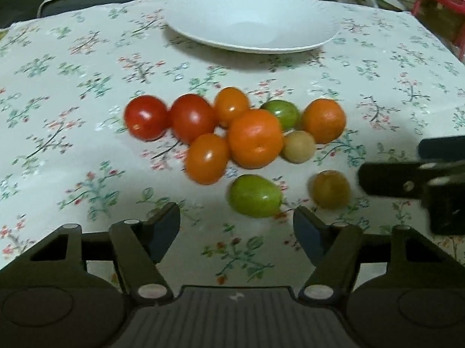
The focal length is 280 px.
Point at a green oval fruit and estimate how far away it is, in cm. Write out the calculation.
Position in the image: (254, 195)
Edge pixels: (229, 189), (281, 203)
Size in the image = √((281 - 229)² + (203 - 189)²) = 54 px
Real size ≈ 3.5 cm
Depth = focal length × real size / size in the image = 280 × 3.5 / 54 = 18.1 cm
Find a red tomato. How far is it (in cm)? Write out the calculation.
Position in the image: (146, 115)
Edge pixels: (127, 127), (166, 108)
Size in the image = √((166 - 127)² + (127 - 108)²) = 43 px
Real size ≈ 3.4 cm
Depth = focal length × real size / size in the image = 280 × 3.4 / 43 = 22.1 cm
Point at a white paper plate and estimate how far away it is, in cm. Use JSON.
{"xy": [241, 16], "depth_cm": 36.1}
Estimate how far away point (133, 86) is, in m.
0.263
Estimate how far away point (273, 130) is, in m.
0.197
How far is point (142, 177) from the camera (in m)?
0.199
